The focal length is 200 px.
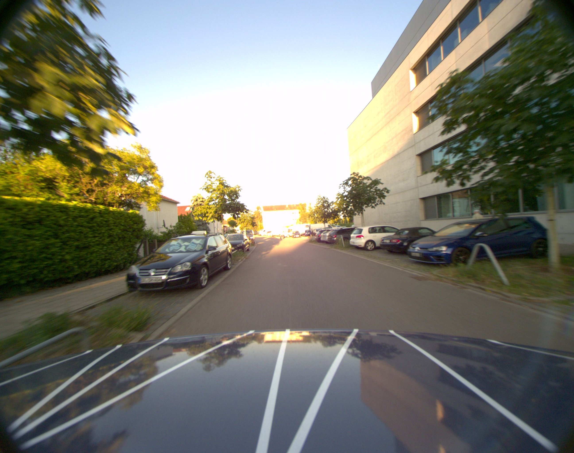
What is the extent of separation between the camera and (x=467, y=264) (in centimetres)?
607

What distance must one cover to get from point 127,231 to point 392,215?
20501 mm

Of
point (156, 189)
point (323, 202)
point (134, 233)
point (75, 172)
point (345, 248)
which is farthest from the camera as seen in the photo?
point (323, 202)

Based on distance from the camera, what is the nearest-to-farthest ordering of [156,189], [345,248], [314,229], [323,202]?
[156,189] < [345,248] < [323,202] < [314,229]

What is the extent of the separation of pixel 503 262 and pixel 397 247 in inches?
132

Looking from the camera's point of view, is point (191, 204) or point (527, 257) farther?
point (191, 204)

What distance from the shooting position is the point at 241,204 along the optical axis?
10.9 metres

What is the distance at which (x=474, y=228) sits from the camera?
6821 millimetres

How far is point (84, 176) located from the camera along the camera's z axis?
101 inches

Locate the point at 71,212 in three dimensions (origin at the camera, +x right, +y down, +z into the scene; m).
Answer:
(-6.65, -0.50, 6.19)

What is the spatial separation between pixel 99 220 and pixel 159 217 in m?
15.7

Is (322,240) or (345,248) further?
(322,240)

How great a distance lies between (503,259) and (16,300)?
13.7 metres

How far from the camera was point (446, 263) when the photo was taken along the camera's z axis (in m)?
6.20

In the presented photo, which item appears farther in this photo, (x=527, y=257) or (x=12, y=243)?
(x=527, y=257)

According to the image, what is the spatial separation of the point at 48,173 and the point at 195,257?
3.50 meters

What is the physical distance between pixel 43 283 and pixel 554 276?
42.8ft

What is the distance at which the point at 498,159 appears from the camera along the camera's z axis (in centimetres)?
521

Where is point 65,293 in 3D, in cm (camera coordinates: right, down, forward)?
(-652, 189, 590)

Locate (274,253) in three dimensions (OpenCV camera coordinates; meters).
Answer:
(-1.01, 1.78, 14.60)

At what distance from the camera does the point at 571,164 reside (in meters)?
3.65

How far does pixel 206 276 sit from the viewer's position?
18.5ft

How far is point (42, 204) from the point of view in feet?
21.9
